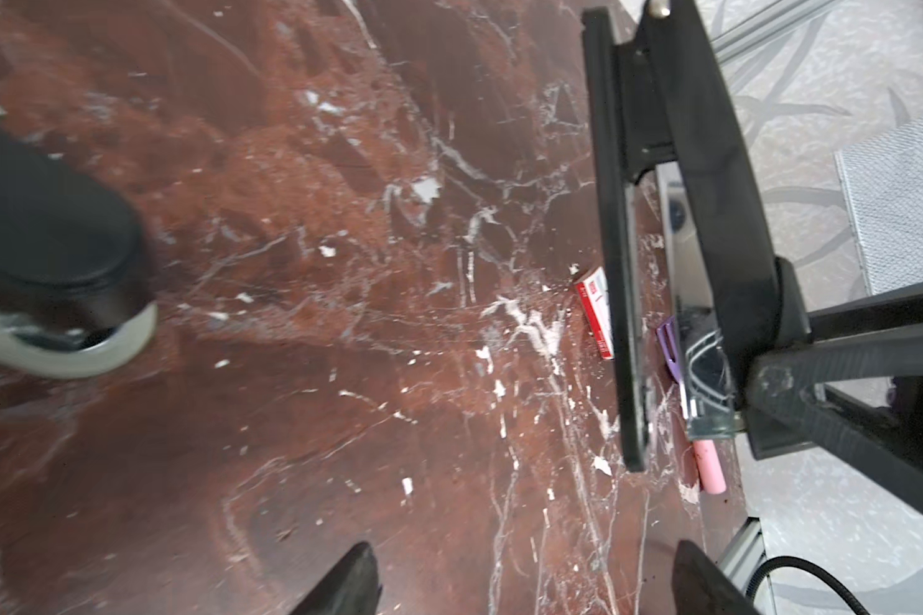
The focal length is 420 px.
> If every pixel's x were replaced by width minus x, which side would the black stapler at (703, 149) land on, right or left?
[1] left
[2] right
1
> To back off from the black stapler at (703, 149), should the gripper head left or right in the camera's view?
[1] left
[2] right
1
